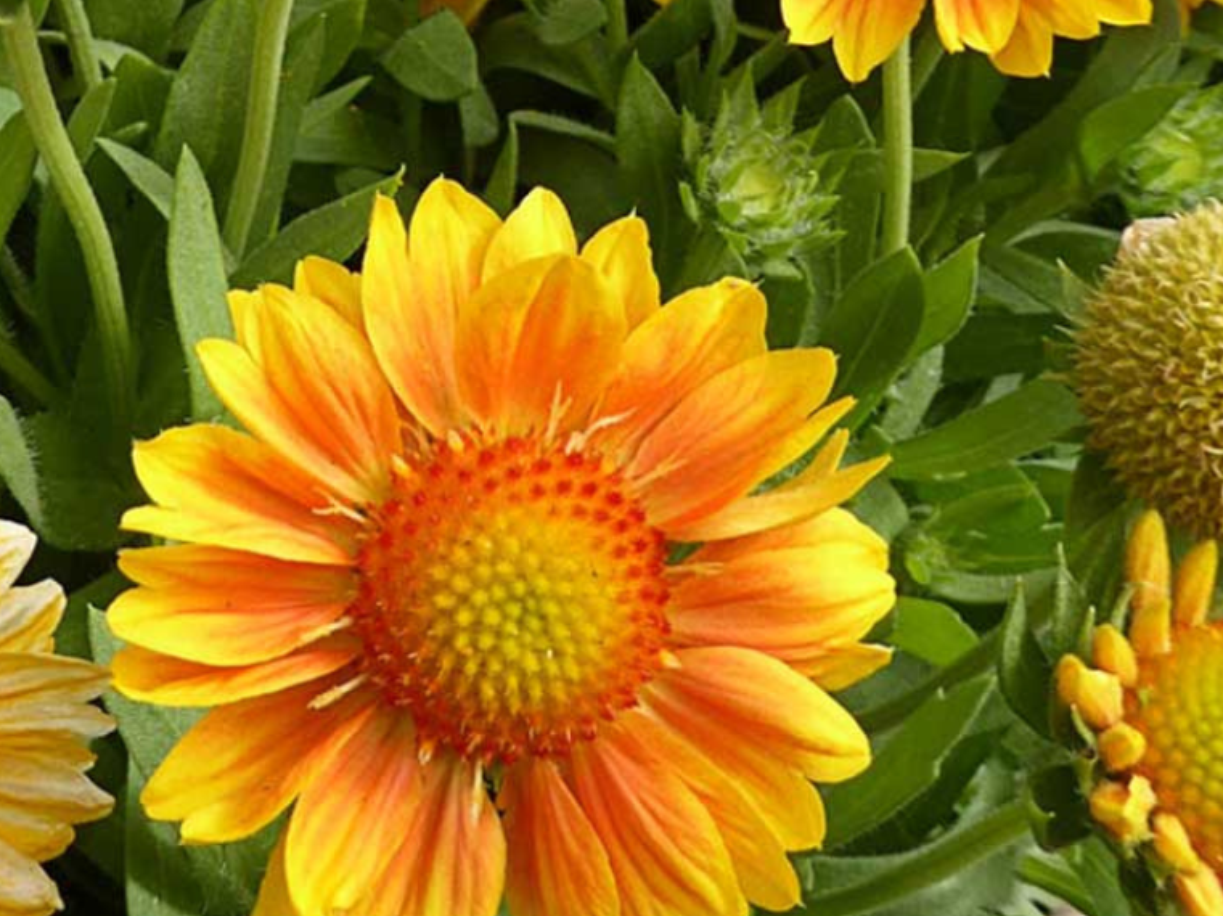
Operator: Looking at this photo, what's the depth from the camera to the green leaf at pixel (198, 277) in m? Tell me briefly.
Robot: Estimated at 0.32 metres.
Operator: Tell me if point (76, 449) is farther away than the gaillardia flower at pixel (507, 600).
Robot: Yep
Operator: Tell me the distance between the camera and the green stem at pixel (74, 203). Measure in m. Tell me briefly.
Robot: Roughly 0.33 metres from the viewpoint.
